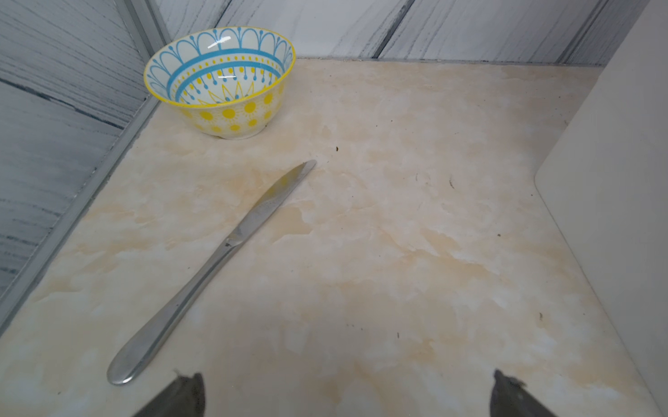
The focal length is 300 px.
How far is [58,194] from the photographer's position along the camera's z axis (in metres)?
0.266

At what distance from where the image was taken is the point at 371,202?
0.765ft

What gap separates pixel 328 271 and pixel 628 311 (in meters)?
0.170

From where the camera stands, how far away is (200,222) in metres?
0.222

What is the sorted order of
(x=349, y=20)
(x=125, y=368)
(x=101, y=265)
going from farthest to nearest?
(x=349, y=20) > (x=101, y=265) > (x=125, y=368)

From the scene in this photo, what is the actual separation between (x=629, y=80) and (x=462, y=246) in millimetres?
125

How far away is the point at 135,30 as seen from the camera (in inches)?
13.52

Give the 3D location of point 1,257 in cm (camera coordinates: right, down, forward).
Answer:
(-24.6, 3.4, 21.9)

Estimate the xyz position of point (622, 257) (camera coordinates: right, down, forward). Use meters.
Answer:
(0.165, 0.026, 0.176)

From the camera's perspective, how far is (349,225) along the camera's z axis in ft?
0.720

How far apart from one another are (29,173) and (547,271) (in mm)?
401

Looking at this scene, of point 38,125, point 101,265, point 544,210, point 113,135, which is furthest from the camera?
point 113,135

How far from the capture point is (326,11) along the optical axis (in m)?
0.367

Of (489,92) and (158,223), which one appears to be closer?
(158,223)

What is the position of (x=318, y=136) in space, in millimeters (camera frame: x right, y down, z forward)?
(-15, -61, 280)

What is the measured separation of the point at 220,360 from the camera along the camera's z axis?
0.544 feet

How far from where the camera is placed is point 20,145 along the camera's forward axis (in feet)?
0.798

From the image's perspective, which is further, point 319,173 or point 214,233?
point 319,173

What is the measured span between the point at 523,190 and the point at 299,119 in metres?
0.202

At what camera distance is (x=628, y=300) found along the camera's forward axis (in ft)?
0.560

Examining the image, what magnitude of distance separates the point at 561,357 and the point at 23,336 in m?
0.306

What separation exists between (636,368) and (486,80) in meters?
0.276

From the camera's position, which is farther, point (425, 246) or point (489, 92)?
point (489, 92)
